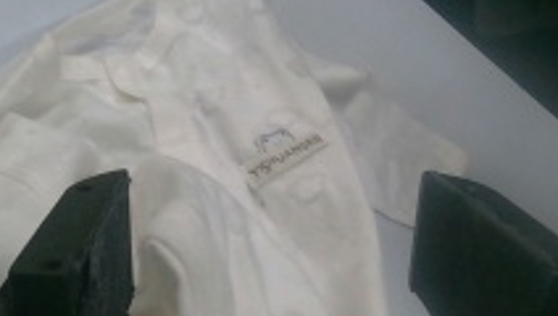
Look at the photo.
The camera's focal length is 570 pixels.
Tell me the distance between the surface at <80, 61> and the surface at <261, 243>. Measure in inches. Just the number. 5.0
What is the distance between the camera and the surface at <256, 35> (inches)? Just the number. 13.4
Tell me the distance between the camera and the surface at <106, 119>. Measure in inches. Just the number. 9.6
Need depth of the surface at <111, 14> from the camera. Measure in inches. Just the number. 11.5
